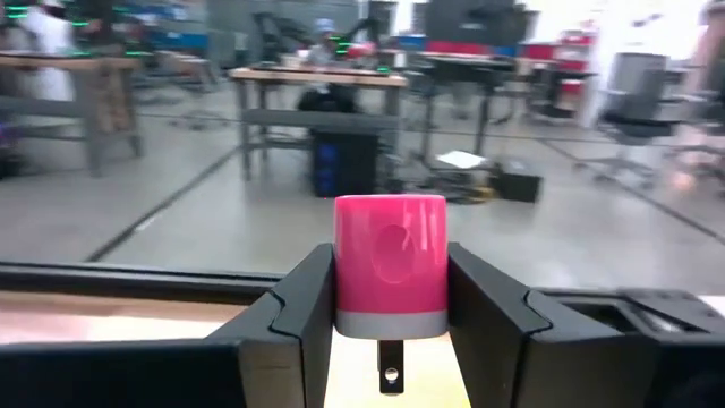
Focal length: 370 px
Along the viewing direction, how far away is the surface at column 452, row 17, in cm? 276.0
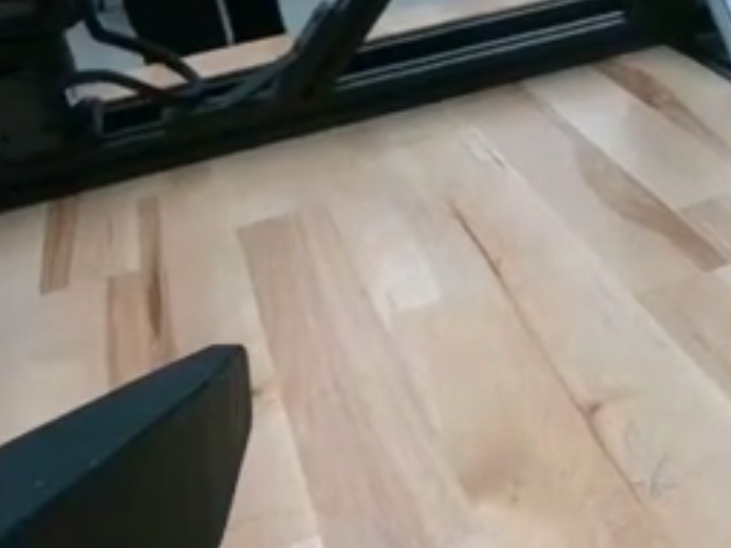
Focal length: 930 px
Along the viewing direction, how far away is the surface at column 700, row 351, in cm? 31.0
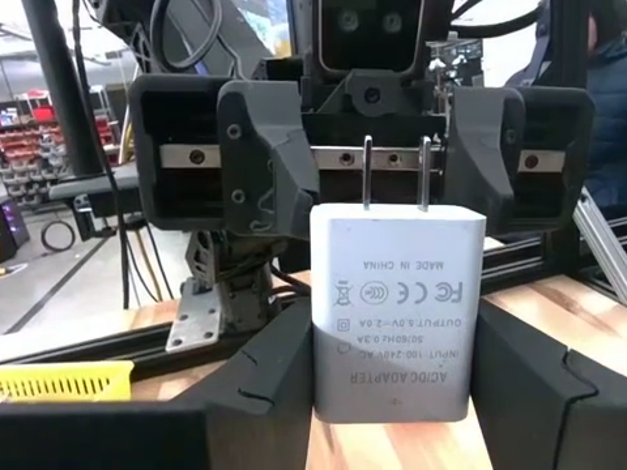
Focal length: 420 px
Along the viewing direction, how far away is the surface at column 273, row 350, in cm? 7.5
